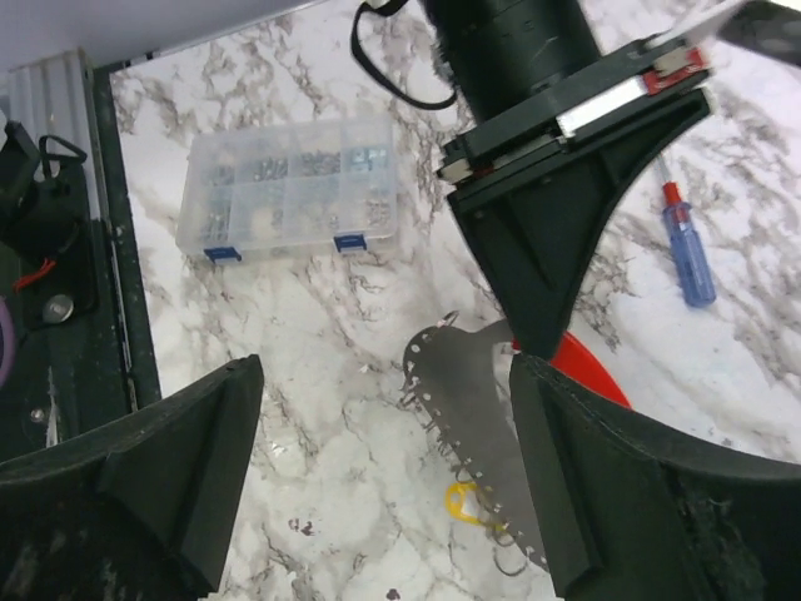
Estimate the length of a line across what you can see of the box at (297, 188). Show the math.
Actual span ≈ 20.2 cm
Opposite edges: (182, 201), (396, 177)
Span in the image = √((396 - 182)² + (201 - 177)²) = 215 px
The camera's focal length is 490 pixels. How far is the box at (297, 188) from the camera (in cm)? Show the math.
Distance from the camera = focal length · actual span / span in the image = 490 · 20.2 / 215 = 46.0 cm
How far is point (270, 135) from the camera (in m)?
0.49
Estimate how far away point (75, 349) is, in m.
0.45
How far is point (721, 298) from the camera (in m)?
0.42
